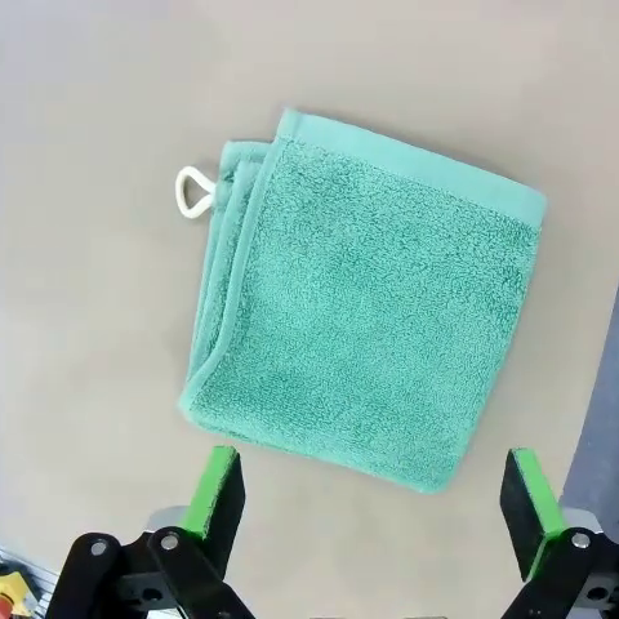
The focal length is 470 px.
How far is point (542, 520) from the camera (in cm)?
9.5
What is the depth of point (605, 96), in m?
0.238
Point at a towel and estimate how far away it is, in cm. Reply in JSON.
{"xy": [364, 335], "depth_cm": 24.8}
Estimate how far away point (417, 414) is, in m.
0.256
